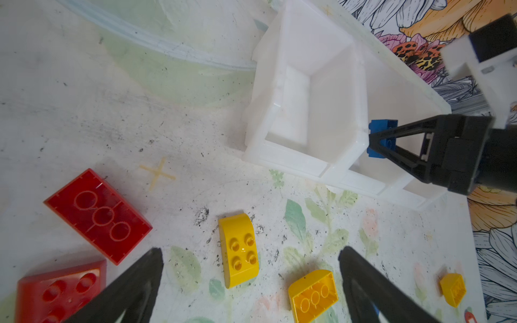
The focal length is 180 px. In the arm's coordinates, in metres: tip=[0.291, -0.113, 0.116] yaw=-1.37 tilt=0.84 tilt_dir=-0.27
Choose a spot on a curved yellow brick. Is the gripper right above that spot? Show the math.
Curved yellow brick: pixel (239, 250)
Going straight down, the gripper lands at: (204, 234)
Gap right in the picture ≈ 0.029 m
Gap up in the picture ≈ -0.013 m
Picture right, in the arm's axes = (cos(yaw), sin(yaw)) = (cos(-1.37), sin(-1.37)) = (0.199, -0.980)
Picture up, in the arm's axes = (-sin(yaw), cos(yaw)) = (0.980, 0.199)
Move = gap right · picture right + gap up · picture up = 0.029 · (0.199, -0.980) + (-0.013) · (0.980, 0.199) = (-0.007, -0.031) m
New position = tip + move = (0.291, -0.113) + (-0.007, -0.031) = (0.284, -0.144) m
Length of the move = √((-0.007)² + (-0.031)²) = 0.032 m
Lined up (within 0.02 m)? 0.032 ≥ 0.02, so no
